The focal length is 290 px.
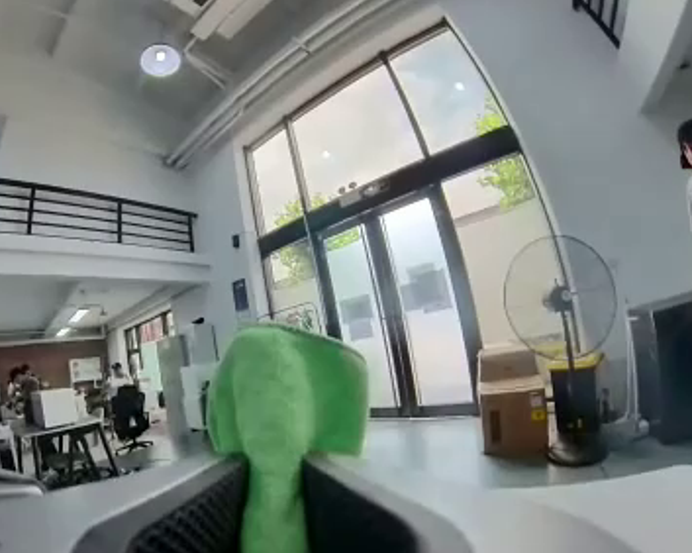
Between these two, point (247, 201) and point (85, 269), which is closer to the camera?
point (85, 269)

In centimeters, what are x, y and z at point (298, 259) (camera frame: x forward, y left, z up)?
(398.8, 62.8, 23.2)

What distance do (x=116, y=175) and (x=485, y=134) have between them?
16.317ft

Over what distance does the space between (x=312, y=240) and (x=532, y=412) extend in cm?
297.6

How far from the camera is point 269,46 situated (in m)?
3.804

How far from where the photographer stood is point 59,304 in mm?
3667

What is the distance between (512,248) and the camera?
2804 mm

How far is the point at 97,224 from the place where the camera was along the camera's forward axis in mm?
3210

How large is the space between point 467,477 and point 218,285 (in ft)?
13.166

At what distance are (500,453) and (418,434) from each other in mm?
901

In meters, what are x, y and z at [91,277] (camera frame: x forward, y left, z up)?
(2.831, 3.142, 0.060)

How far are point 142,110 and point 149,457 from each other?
563.7cm

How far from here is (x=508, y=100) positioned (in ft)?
8.581

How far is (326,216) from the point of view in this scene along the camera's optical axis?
377.7cm

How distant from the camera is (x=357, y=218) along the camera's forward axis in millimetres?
3620

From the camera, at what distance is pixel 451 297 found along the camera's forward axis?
3059 mm

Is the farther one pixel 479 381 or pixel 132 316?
pixel 132 316

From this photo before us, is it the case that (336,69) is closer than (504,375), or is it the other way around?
(504,375)

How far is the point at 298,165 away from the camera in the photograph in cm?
409.2

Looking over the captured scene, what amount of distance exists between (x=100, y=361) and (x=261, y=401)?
7.782m

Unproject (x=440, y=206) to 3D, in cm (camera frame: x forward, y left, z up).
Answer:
(316.8, -100.3, 73.6)
